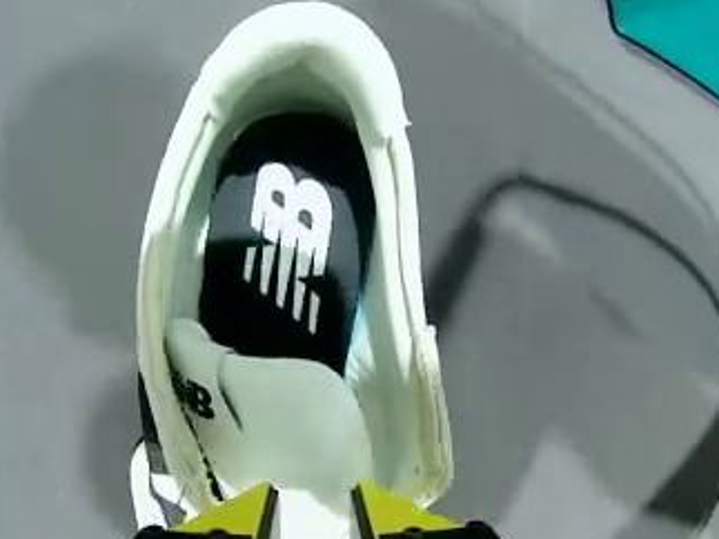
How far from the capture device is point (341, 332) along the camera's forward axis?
0.171 m

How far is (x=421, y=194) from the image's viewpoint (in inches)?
8.95

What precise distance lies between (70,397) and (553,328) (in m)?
0.252

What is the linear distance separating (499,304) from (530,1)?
19.0 centimetres

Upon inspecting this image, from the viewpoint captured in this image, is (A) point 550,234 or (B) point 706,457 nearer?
(A) point 550,234

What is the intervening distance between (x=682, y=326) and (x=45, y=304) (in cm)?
38.5

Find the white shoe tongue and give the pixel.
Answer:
(272, 428)

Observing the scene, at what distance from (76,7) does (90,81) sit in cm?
4.9

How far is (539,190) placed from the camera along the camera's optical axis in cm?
24.4

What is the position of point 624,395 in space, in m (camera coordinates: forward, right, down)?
(0.260, 0.171, 0.075)

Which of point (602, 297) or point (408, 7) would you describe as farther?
point (602, 297)

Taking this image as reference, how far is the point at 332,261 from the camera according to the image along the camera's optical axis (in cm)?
16.9

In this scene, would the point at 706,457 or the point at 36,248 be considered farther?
the point at 706,457

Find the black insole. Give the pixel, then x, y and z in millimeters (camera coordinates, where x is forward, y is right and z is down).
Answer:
(286, 237), at (166, -26, -12)

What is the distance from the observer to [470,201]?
0.767 ft

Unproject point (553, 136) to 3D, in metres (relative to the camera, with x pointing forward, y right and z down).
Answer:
(0.248, 0.111, -0.077)

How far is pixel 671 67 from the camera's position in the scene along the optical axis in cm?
28.0

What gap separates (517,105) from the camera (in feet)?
0.795

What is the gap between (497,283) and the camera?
0.777 ft
